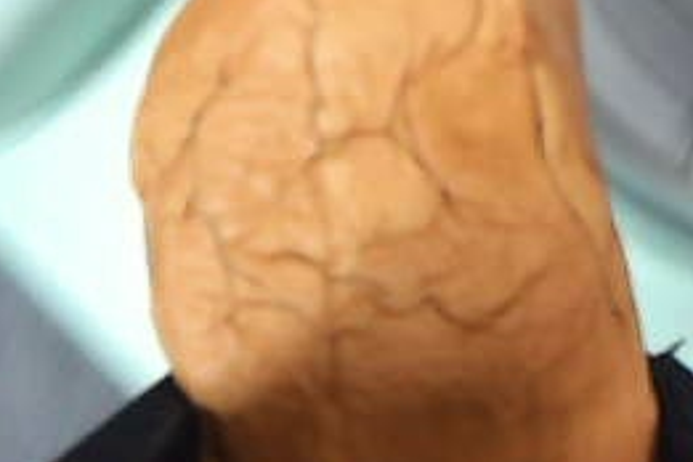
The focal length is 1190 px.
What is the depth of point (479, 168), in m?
0.110
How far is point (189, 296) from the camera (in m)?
0.111
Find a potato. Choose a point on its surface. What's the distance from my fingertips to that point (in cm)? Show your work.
Where the fingertips would meet: pixel (429, 399), depth: about 12.3 cm
Potato: pixel (394, 309), depth: about 10.6 cm
Forward = object depth - fingertip depth = 10.6 - 12.3 = -1.7 cm
Right of the fingertips: about -0.3 cm
Down from the fingertips: about -1.2 cm
Total distance = sqrt(forward^2 + right^2 + down^2) = sqrt((-1.7)^2 + (-0.3)^2 + (-1.2)^2) = 2.1 cm
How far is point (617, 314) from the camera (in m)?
0.111
